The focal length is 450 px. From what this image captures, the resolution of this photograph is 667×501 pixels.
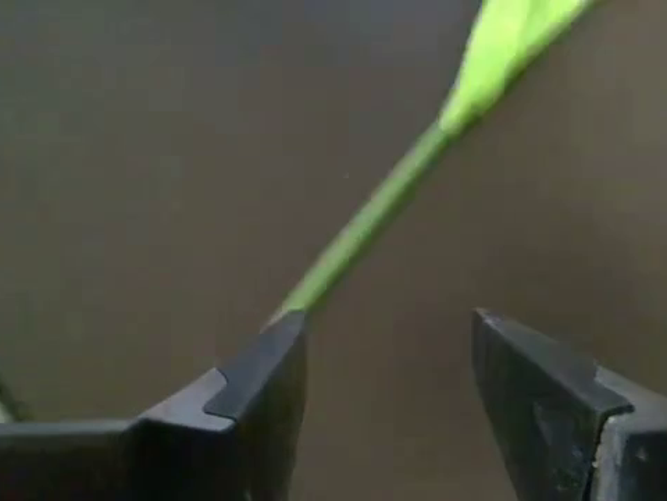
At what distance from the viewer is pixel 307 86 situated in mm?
189

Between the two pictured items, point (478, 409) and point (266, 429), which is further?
point (478, 409)

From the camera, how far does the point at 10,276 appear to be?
267 millimetres

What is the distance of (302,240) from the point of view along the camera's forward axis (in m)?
0.187

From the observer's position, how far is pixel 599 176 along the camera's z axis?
142mm

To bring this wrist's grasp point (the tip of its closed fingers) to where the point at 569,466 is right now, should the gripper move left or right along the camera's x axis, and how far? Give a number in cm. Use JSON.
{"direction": "right", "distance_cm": 1.9}

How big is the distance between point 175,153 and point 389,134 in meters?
0.107

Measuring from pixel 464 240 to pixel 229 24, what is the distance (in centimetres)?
14.5

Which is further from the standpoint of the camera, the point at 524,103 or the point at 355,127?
the point at 355,127

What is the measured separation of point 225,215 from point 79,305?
0.103 m

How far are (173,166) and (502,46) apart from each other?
0.153 metres

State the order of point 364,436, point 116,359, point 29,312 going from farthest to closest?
point 29,312 → point 116,359 → point 364,436

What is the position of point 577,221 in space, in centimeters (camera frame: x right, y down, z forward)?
(8.1, -0.9, 14.4)

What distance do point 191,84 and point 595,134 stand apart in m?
0.174

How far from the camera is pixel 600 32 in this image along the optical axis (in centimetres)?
14.4

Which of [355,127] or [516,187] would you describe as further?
[355,127]

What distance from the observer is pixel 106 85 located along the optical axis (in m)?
0.240

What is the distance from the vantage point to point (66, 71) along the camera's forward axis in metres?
0.254

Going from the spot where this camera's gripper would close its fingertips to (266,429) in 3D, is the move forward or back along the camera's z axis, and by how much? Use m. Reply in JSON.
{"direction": "back", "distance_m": 0.039}

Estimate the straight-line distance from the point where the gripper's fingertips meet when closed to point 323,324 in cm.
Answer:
7.6

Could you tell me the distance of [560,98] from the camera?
0.148 metres

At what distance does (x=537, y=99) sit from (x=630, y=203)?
4.6 centimetres

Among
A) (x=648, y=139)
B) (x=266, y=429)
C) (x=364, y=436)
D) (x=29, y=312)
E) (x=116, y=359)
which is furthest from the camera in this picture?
(x=29, y=312)

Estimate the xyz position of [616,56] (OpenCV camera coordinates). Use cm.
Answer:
(9.3, -6.4, 14.1)

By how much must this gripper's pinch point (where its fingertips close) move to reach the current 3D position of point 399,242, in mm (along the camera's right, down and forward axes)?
(9, -22, 61)

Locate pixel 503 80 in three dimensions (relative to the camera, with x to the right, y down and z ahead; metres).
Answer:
(0.060, -0.059, 0.154)

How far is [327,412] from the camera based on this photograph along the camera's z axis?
7.05 inches
